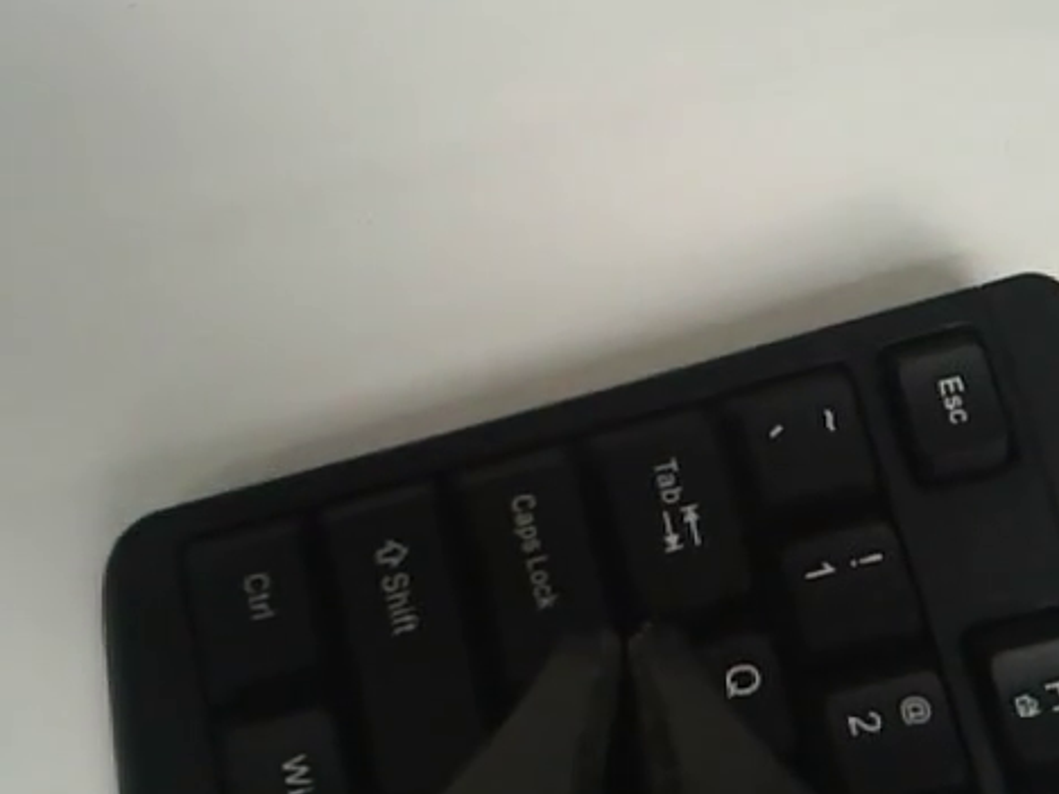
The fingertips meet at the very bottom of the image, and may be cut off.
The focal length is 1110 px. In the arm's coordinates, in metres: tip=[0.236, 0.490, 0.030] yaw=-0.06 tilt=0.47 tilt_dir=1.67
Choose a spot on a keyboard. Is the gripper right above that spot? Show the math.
Keyboard: pixel (879, 512)
Spot straight below the gripper: (637, 719)
Gap right in the image ≈ 0.031 m
Gap up in the image ≈ 0.029 m
Image right, in the arm's axes = (cos(yaw), sin(yaw)) = (cos(-0.06), sin(-0.06)) = (0.998, -0.060)
Image up, in the arm's axes = (-sin(yaw), cos(yaw)) = (0.060, 0.998)
Move = gap right × image right + gap up × image up = 0.031 × (0.998, -0.060) + 0.029 × (0.060, 0.998) = (0.033, 0.027) m
Target = tip + move = (0.236, 0.490) + (0.033, 0.027) = (0.269, 0.517) m
Distance to move = √(0.033² + 0.027²) = 0.043 m
Lined up (within 0.02 m)? 0.043 ≥ 0.02, so no
